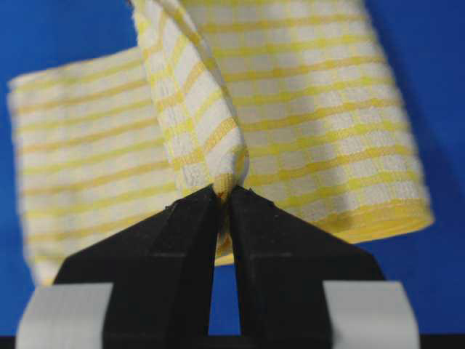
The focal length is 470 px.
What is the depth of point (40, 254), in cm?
26.0
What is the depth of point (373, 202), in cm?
22.9
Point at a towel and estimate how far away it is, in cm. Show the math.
Pixel: (272, 97)
Endpoints: (15, 151), (401, 101)
Apparent size = √((401 - 15)² + (151 - 101)²) = 389 px
Actual size ≈ 22.6 cm
Distance = focal length × actual size / apparent size = 470 × 22.6 / 389 = 27.3 cm
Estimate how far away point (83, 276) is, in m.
0.078
